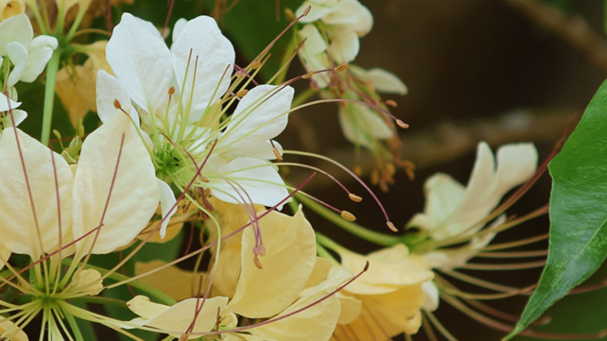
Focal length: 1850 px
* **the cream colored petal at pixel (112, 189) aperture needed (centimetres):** 1.9
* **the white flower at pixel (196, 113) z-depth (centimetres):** 44.6
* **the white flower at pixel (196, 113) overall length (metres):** 0.058
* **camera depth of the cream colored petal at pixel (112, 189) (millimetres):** 414
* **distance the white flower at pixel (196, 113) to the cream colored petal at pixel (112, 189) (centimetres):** 4.2
